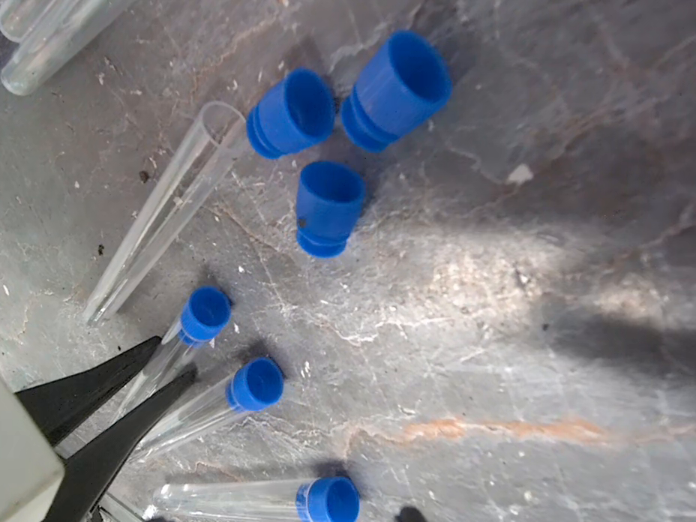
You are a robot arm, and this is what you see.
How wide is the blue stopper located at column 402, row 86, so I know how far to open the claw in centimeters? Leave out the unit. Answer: 1.5
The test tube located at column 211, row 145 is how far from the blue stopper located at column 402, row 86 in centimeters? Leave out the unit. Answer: 7.6
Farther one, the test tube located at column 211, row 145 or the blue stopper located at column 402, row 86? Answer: test tube
